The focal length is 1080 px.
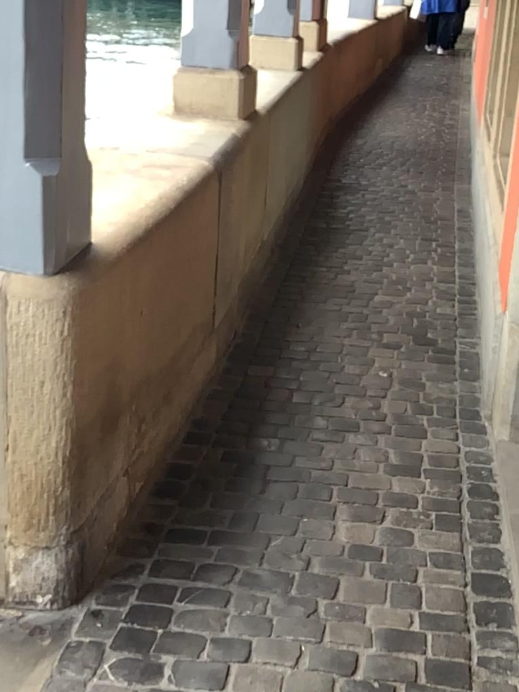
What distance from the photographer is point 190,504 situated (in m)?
2.86

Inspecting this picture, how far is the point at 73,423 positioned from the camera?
238 centimetres

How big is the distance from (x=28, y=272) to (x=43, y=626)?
76 centimetres

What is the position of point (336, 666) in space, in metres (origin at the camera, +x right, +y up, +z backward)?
(0.16, -0.65, -2.24)

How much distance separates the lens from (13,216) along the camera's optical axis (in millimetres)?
2143

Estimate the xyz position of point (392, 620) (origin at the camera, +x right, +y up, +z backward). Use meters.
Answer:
(0.29, -0.60, -2.39)

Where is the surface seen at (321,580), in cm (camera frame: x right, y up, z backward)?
(15, -54, -254)

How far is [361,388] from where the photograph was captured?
3.61 m

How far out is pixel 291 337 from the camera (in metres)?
4.05

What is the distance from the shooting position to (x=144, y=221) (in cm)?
264

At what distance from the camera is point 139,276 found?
264 cm

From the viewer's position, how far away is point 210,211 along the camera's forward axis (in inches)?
133

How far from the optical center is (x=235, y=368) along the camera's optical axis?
3770mm
